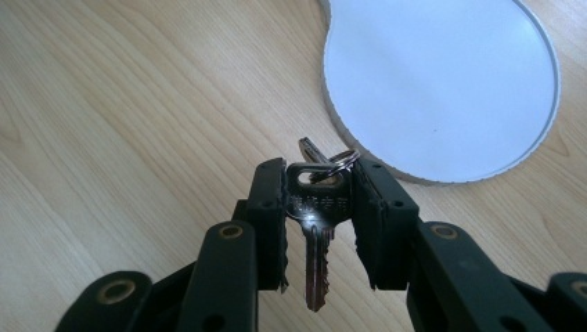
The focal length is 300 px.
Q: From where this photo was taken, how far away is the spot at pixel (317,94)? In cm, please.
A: 22.3
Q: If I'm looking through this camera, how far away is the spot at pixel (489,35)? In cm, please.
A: 22.2
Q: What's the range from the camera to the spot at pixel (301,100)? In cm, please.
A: 22.3
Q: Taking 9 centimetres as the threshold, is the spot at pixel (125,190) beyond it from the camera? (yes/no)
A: Yes
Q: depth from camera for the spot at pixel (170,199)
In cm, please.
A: 20.9
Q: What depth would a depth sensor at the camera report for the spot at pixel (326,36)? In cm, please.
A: 23.2
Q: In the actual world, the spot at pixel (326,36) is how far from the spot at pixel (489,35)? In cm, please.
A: 12.1
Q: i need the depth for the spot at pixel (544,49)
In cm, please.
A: 21.9
